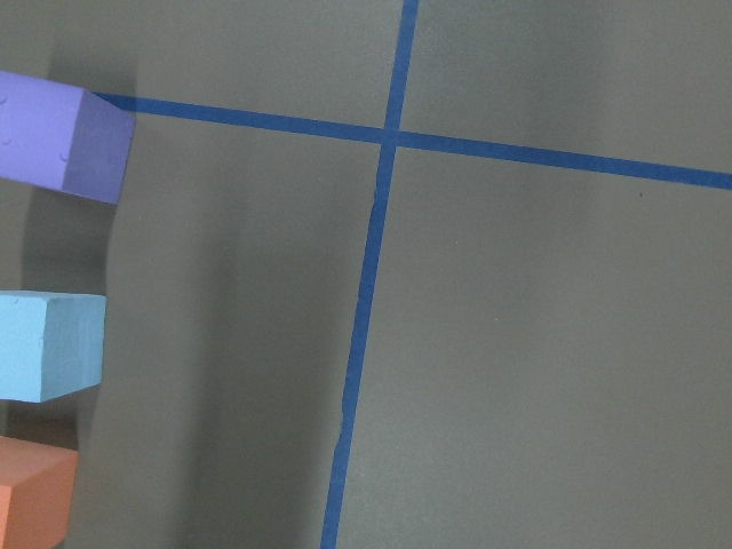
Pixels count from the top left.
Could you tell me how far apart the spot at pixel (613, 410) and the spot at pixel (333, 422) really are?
181 mm.

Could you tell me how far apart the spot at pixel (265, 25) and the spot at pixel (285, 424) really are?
269 mm.

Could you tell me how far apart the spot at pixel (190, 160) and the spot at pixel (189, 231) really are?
48 mm.

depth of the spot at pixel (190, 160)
358 mm.

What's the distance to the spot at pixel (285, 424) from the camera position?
351 mm.

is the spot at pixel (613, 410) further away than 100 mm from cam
Yes.

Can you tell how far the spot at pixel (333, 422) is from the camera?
349 mm.

